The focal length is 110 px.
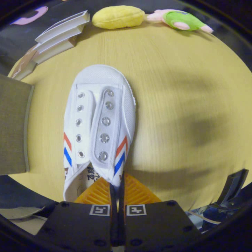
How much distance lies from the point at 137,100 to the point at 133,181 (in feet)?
0.432

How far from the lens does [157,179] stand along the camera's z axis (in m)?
0.155

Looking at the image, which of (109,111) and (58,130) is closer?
(109,111)

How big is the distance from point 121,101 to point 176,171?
139mm

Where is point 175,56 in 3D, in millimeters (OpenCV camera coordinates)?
(100, -158, 173)

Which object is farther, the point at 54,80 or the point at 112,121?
the point at 54,80

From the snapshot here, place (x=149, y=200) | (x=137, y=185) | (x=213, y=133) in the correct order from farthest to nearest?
1. (x=213, y=133)
2. (x=137, y=185)
3. (x=149, y=200)

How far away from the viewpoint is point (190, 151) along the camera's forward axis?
0.149m

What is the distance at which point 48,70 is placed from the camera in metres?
0.243

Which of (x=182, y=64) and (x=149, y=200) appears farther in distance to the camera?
(x=182, y=64)

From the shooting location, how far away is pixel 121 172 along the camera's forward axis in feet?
0.397

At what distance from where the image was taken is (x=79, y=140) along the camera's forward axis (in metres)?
0.126

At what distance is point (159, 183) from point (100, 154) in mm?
113

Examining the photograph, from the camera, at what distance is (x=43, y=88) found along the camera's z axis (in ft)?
0.765

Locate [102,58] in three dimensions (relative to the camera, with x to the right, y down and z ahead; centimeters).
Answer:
(-4.8, -17.1, 20.7)

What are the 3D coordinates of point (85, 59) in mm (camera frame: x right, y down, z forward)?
(-91, -183, 217)

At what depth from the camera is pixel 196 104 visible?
155 mm

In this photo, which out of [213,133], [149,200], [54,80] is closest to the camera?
[149,200]

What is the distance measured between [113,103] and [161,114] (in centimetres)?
7.6

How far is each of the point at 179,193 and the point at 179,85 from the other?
207 mm

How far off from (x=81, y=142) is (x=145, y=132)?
3.54 inches

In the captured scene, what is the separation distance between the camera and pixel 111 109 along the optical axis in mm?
127

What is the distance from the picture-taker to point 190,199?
0.140 m
